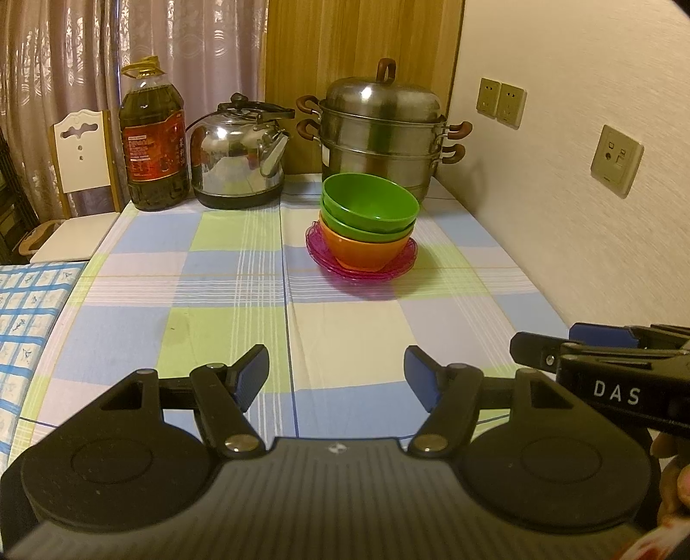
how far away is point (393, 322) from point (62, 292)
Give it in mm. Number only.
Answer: 1056
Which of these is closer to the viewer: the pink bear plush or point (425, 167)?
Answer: Pink bear plush not visible.
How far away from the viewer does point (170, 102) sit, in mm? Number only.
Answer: 558
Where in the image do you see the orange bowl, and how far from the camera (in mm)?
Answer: (367, 253), 468 millimetres
